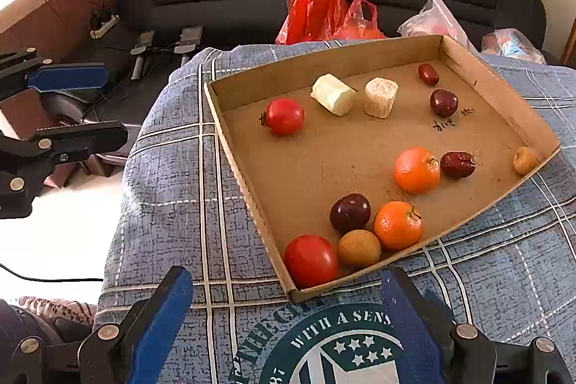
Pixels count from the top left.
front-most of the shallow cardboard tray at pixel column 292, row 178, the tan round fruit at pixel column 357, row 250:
the tan round fruit
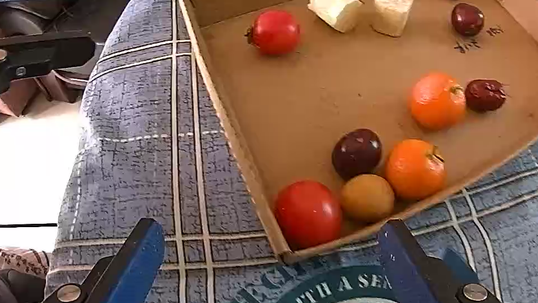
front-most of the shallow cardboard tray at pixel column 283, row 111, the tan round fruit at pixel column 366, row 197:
the tan round fruit
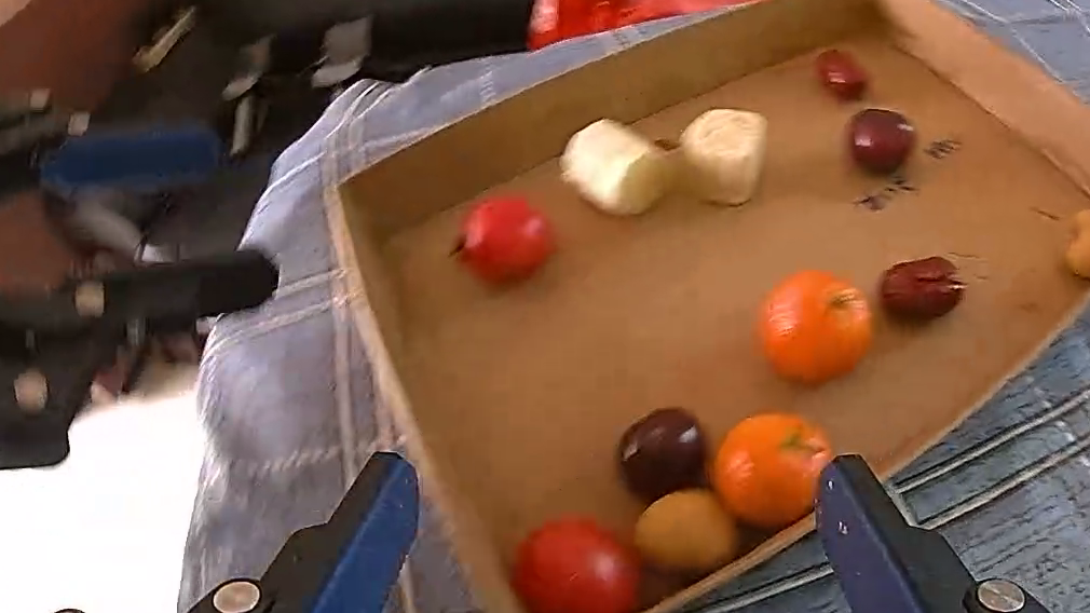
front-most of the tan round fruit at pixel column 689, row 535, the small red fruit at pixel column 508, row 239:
the tan round fruit
